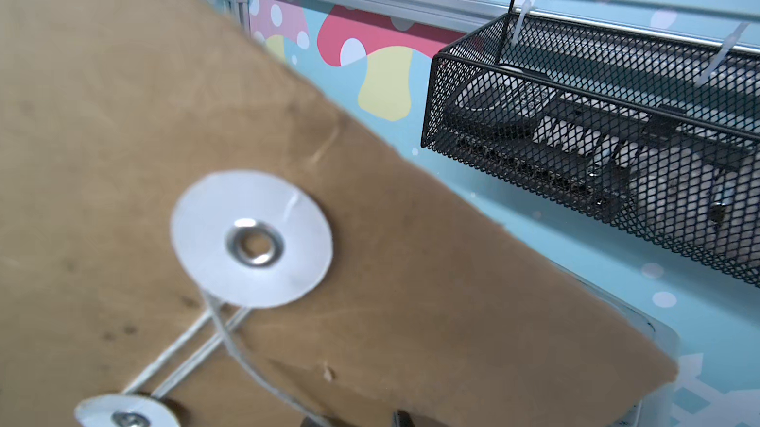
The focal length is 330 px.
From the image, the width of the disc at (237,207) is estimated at 3 centimeters.
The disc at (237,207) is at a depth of 6 centimeters.
